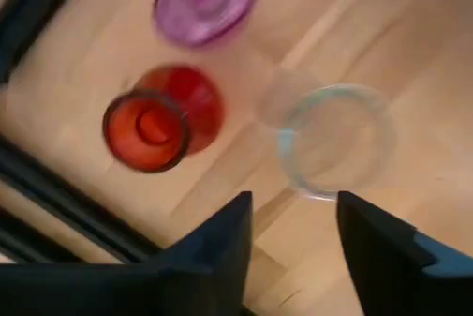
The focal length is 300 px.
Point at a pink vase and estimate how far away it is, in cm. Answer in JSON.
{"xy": [203, 6], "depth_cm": 15.7}
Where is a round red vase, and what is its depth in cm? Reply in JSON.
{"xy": [164, 118], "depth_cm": 15.4}
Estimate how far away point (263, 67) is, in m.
0.241
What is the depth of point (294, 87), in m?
0.247
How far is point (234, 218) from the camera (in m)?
0.081
